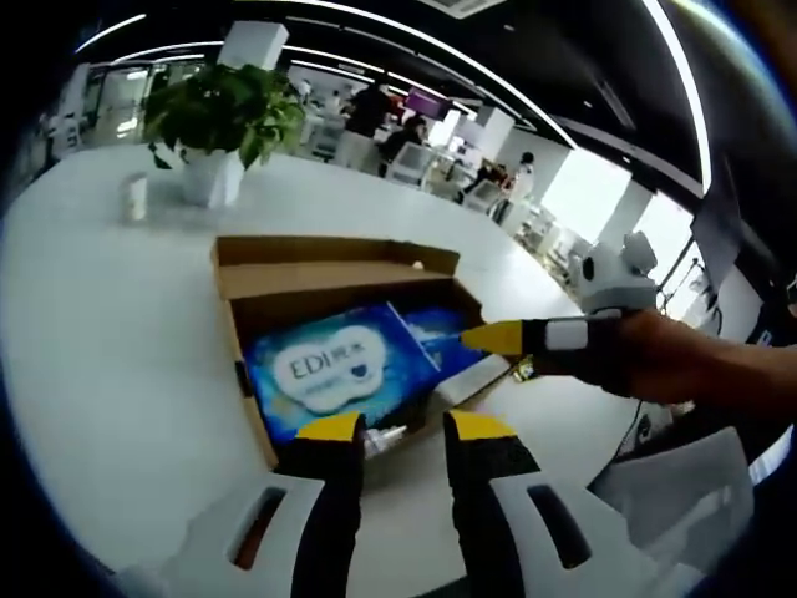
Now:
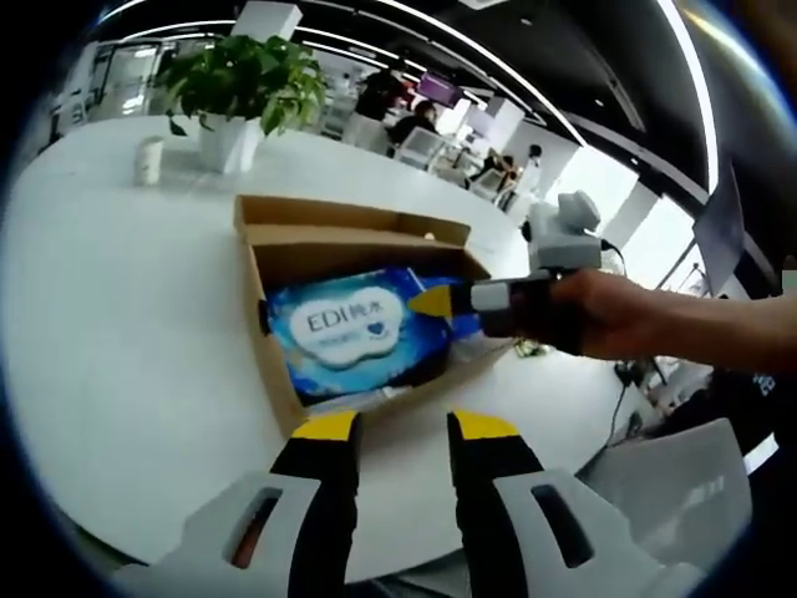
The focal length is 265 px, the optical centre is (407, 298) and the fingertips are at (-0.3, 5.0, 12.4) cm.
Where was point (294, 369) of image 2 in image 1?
[279, 421]
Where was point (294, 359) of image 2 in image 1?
[279, 409]
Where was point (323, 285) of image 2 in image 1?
[304, 328]
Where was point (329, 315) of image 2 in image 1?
[311, 361]
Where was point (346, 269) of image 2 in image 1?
[328, 310]
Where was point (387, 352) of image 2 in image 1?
[372, 393]
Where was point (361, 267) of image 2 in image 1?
[345, 305]
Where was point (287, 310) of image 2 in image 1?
[269, 356]
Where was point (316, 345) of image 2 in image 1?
[301, 392]
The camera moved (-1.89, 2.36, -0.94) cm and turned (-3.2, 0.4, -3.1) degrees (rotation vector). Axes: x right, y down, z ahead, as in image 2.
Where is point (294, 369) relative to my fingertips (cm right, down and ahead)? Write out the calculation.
Match in image 1: (279, 421)
Lens distortion: too large to triangulate
Estimated depth ≈ 19.2 cm
Right of the camera ≈ -9.0 cm
Down from the camera ≈ 5.7 cm
Offset = (right, down, depth) − fingertips = (-9.0, 5.7, 19.2) − (-0.3, 5.0, 12.4) = (-8.7, 0.7, 6.8) cm
Between the fingers? no
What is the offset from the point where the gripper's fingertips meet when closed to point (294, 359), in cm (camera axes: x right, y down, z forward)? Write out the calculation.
Match in image 1: (279, 409)
Lens distortion: too large to triangulate
Estimated depth ≈ 19.9 cm
Right of the camera ≈ -9.3 cm
Down from the camera ≈ 5.0 cm
Offset = (right, down, depth) − fingertips = (-9.3, 5.0, 19.9) − (-0.3, 5.0, 12.4) = (-9.0, 0.0, 7.5) cm
Between the fingers? no
